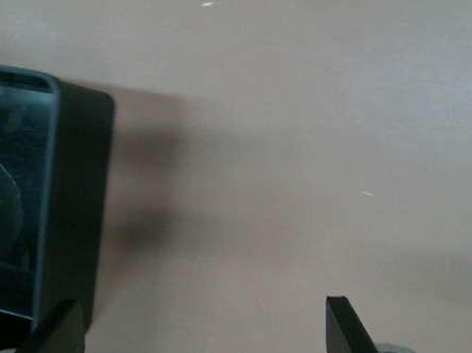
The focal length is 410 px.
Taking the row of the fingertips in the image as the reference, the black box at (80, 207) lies above it.
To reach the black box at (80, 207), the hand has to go left.
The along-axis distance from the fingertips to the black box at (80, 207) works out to 0.138 m.
